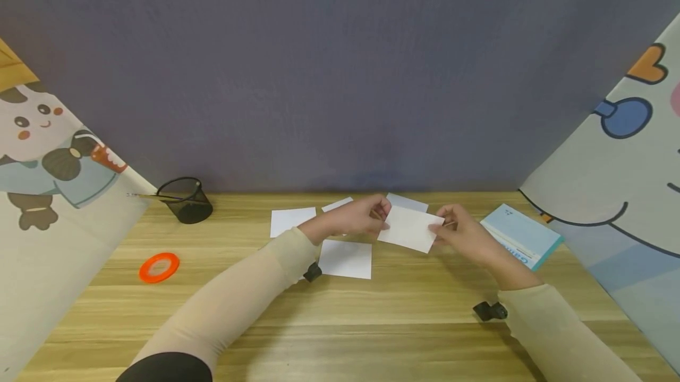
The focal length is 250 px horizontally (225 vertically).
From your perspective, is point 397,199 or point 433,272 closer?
point 433,272

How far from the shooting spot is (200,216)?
60.9 centimetres

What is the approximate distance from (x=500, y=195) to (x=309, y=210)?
20.75 inches

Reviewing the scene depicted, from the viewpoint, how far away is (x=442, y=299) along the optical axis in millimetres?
464

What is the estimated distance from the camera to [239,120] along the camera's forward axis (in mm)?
475

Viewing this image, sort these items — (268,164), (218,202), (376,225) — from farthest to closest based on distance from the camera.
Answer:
(218,202) → (268,164) → (376,225)

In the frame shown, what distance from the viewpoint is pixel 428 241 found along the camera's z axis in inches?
19.46

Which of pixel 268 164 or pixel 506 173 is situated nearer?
pixel 268 164

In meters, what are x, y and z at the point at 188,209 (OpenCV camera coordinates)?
(-0.365, 0.049, 0.608)

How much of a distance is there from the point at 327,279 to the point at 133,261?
40.9 cm

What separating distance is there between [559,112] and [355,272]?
1.775ft

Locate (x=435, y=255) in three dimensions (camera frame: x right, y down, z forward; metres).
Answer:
(0.211, 0.153, 0.534)

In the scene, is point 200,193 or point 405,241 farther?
point 200,193

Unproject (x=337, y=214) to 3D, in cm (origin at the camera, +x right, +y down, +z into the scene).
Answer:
(0.0, 4.4, 42.6)

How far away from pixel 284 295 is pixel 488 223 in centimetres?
50.6

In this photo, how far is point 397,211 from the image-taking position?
1.614 ft

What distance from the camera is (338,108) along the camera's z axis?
0.444 m

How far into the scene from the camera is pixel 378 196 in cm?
48.1

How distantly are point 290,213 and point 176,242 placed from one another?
0.260 metres

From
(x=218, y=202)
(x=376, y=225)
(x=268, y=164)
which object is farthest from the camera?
(x=218, y=202)

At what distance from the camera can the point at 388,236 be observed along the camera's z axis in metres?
0.496

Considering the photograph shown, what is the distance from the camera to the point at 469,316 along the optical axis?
0.440m

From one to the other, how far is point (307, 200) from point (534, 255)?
0.527 m
